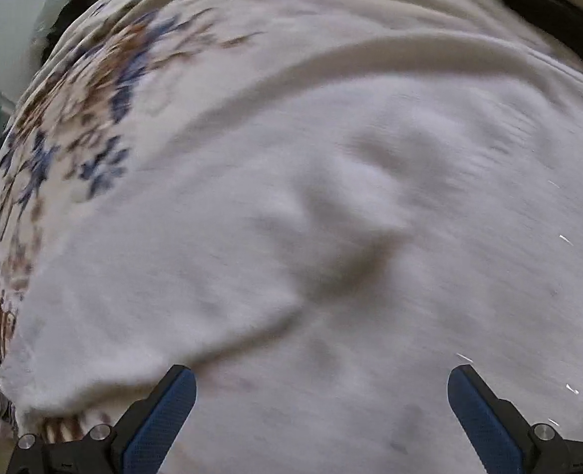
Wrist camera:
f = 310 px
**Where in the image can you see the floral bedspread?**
(84,103)

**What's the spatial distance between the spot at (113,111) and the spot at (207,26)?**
My estimate is 0.139 metres.

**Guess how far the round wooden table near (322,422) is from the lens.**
This photo doesn't show any round wooden table.

